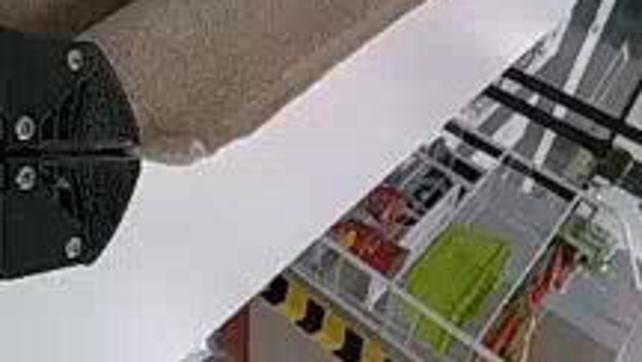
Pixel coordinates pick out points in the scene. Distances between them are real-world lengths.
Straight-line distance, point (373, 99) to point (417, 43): 0.077 m.
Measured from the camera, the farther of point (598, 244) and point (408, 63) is point (598, 244).
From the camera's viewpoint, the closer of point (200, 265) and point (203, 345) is point (200, 265).
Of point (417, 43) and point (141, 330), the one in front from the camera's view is point (141, 330).
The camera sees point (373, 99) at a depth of 0.650 m.
